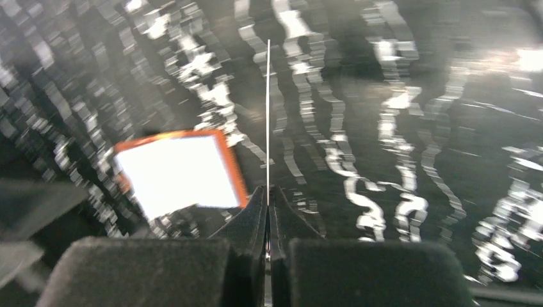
**Question:** Work out how far the point at x=516, y=198 is from the camera's viewpoint. In cm, please. Tell me briefly.
**Answer:** 21.4 cm or so.

**Question:** Work out how far the point at x=497, y=91 is from the camera's viewpoint. In cm, please. Tell me briefly.
**Answer:** 18.4 cm or so.

**Question:** Work out how far the point at x=215, y=258 is from the camera's viewpoint. In cm, please. Tell me briefly.
**Answer:** 3.3 cm or so.

**Question:** Work out how far the point at x=456, y=56 is from the camera's viewpoint. In cm, please. Tell me briefly.
**Answer:** 18.3 cm or so.

**Question:** Work out how far the point at x=399, y=176 is from the camera's viewpoint. In cm, please. Tell me briefly.
**Answer:** 24.3 cm or so.

**Question:** Work out how far the point at x=18, y=212 is from the camera's viewpoint. In cm, please. Tell me briefly.
**Answer:** 24.3 cm or so.

**Question:** Looking at this photo, what's the depth of the point at x=216, y=222? In cm, please. Answer in a sentence.
**Answer:** It's 38.1 cm away.

